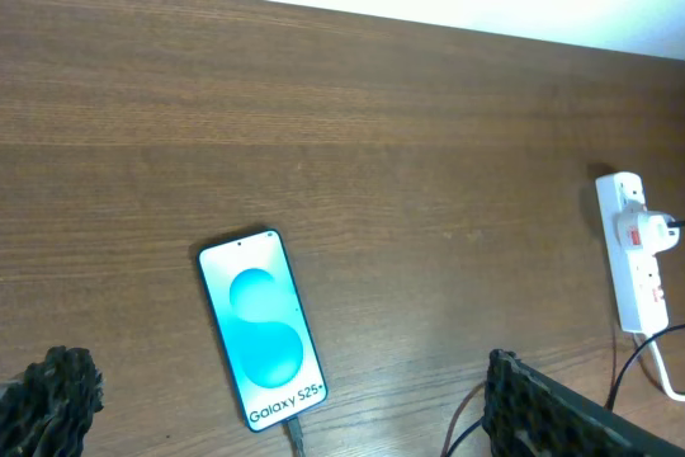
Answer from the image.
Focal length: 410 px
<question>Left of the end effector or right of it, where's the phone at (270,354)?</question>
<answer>Pretty sure it's left.</answer>
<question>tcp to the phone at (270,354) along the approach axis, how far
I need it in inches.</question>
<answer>Around 7.7 in to go.</answer>
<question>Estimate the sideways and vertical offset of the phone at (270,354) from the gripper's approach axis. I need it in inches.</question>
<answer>It's 0.9 in to the left and 6.9 in down.</answer>
